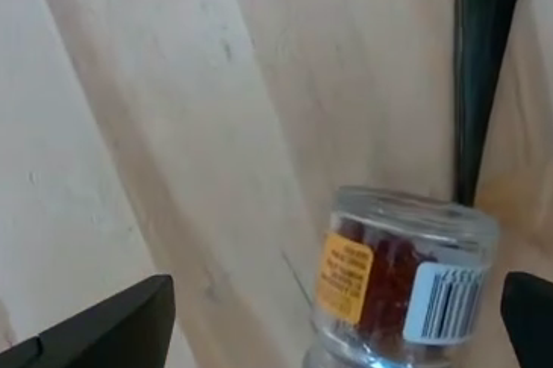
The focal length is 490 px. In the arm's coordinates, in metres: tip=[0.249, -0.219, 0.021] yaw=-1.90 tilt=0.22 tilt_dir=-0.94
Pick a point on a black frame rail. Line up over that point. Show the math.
Black frame rail: pixel (488, 52)
Where the gripper would land: (335, 285)
Offset right in the picture ~ 0.048 m
Offset up in the picture ~ 0.057 m
Picture right, in the arm's axes = (cos(yaw), sin(yaw)) = (cos(-1.90), sin(-1.90)) = (-0.323, -0.946)
Picture up, in the arm's axes = (-sin(yaw), cos(yaw)) = (0.946, -0.323)
Move = offset right * picture right + offset up * picture up = 0.048 * (-0.323, -0.946) + 0.057 * (0.946, -0.323) = (0.038, -0.064) m
Goal = tip + move = (0.249, -0.219) + (0.038, -0.064) = (0.287, -0.283) m
Distance to move = sqrt(0.038**2 + (-0.064)**2) = 0.074 m
Lined up to begin with (within 0.02 m)? 0.074 >= 0.02, so no
